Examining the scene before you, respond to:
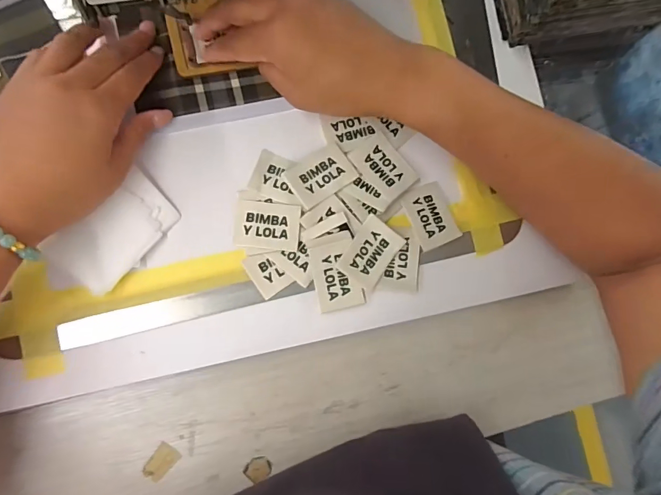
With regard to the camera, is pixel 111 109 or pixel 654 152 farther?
pixel 654 152

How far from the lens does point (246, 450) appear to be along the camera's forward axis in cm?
31.3

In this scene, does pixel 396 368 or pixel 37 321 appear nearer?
pixel 37 321

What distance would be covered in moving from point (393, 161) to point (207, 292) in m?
0.17

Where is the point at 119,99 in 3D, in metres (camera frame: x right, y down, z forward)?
(-0.137, -0.097, 0.270)

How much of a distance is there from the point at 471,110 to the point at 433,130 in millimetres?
27

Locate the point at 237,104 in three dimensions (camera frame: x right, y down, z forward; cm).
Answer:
(-7.1, -11.0, 32.0)

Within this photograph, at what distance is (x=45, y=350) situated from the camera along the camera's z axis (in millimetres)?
281

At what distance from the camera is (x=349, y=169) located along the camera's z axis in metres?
0.32

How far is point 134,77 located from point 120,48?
0.03 meters

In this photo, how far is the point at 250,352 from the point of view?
31.2 cm

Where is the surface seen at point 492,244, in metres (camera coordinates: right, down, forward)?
(0.129, -0.003, 0.331)

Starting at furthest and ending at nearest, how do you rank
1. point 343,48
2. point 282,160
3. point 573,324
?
point 573,324
point 282,160
point 343,48

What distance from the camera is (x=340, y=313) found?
12.50 inches

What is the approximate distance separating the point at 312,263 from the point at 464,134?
0.14m

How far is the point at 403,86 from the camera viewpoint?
0.870ft

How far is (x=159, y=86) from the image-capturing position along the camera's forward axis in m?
0.31

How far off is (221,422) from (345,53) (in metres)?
0.27

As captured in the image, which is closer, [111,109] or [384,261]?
[111,109]

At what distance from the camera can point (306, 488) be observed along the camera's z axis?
22.6 centimetres

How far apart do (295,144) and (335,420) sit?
8.45 inches

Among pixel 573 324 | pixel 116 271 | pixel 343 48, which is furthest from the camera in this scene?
pixel 573 324

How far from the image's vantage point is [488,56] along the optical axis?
0.35 metres
